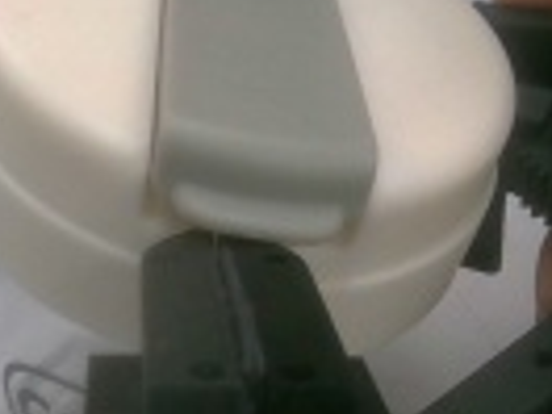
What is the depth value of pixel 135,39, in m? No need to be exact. roughly 0.12 m
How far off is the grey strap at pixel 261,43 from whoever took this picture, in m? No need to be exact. roughly 0.11 m
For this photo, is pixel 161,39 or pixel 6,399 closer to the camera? pixel 161,39
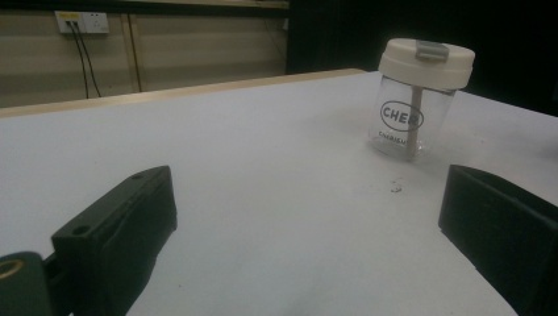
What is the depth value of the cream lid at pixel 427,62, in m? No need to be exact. roughly 0.25 m
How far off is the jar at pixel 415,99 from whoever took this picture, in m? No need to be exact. roughly 0.27 m
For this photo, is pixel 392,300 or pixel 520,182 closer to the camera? pixel 392,300
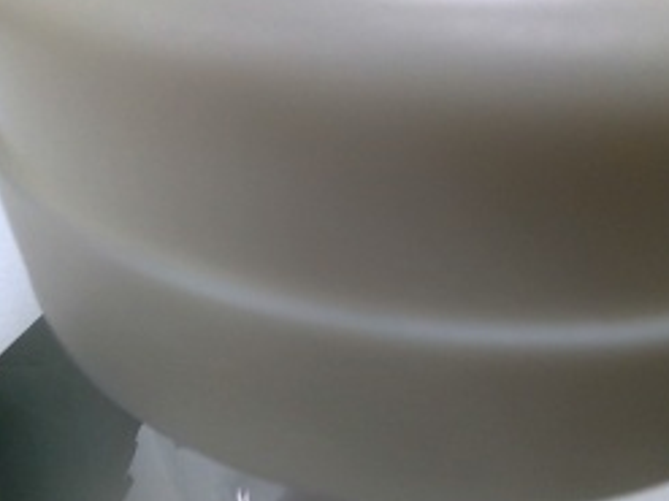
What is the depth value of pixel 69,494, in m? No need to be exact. roughly 0.07 m
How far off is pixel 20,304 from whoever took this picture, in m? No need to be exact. roughly 0.17 m
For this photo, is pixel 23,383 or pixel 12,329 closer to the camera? pixel 23,383
